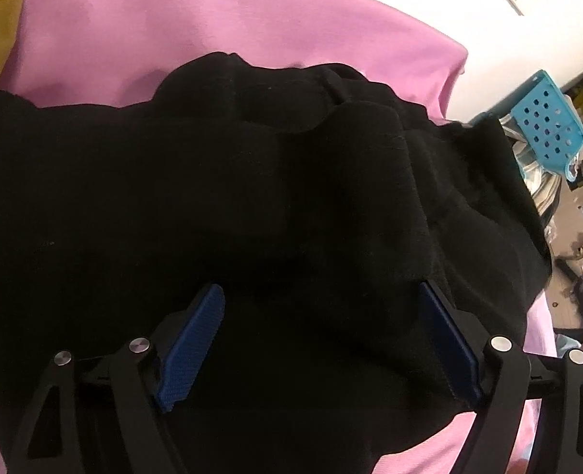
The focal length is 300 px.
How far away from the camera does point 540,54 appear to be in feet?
1.209

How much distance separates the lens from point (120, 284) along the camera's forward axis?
0.361 ft

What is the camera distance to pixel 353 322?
11.9 centimetres

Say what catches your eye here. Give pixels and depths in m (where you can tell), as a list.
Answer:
- blue perforated basket [549, 127]: 0.482 m
- pink sheet [173, 17]: 0.166 m
- large black garment [231, 204]

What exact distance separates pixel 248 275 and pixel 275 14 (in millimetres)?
218

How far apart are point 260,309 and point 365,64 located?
0.965 ft

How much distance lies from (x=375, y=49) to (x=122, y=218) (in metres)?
0.306

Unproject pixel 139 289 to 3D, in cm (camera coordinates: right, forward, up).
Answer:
(-6.4, 11.3, -2.3)

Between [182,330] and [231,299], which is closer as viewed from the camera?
[182,330]

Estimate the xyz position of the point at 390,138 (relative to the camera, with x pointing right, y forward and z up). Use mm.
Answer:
(43, 120, 43)

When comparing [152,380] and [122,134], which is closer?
[152,380]

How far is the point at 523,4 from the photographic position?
22.4cm

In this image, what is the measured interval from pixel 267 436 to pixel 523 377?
3.77 inches

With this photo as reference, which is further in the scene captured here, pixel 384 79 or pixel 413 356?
pixel 384 79

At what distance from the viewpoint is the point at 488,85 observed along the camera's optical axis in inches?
18.34

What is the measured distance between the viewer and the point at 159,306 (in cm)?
11.5

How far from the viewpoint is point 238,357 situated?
0.115 m

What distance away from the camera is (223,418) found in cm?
10.2
